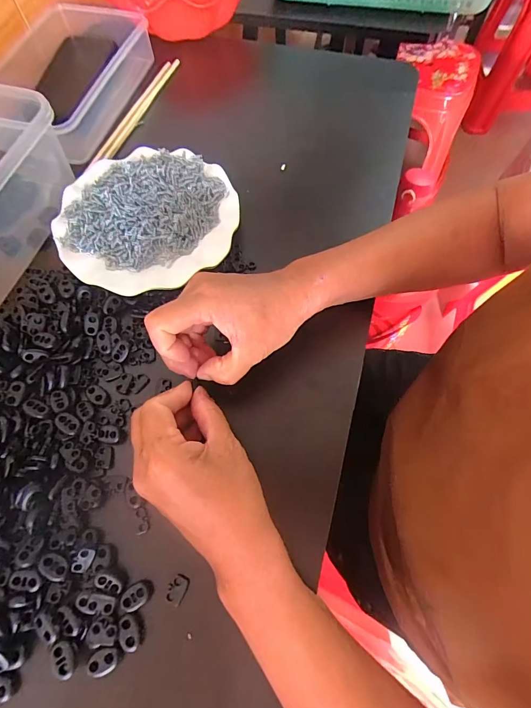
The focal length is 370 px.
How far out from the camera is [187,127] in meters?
0.58

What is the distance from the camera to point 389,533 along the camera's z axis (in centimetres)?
32.4

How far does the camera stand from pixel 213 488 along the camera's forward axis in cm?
22.8

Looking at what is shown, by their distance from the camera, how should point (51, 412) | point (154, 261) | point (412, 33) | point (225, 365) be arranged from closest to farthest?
point (225, 365) → point (51, 412) → point (154, 261) → point (412, 33)

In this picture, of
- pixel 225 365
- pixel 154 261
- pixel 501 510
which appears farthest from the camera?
pixel 154 261

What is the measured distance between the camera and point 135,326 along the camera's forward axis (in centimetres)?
34.6

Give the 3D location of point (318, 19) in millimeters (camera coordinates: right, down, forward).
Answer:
(80, -508, 556)

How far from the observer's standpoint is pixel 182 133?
1.930 feet

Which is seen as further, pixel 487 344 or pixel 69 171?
pixel 69 171

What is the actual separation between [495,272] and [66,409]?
15.75 inches

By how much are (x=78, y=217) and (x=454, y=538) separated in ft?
1.41

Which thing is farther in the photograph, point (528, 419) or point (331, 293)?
point (331, 293)

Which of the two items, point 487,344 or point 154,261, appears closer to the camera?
point 487,344

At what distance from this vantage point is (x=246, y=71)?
544 mm

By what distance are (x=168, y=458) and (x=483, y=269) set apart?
1.034 feet

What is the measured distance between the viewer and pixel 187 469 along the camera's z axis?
0.23m

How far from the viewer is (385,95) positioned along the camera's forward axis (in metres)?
0.48

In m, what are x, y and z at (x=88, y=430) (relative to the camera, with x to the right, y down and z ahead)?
(-0.145, 0.063, 0.300)

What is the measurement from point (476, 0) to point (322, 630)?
77.9 cm

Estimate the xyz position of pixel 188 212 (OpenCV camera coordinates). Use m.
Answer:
(-0.081, -0.147, 0.381)

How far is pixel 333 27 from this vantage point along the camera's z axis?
21.74 inches

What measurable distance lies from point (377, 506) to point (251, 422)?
153mm

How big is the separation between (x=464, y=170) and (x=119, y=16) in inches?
60.29
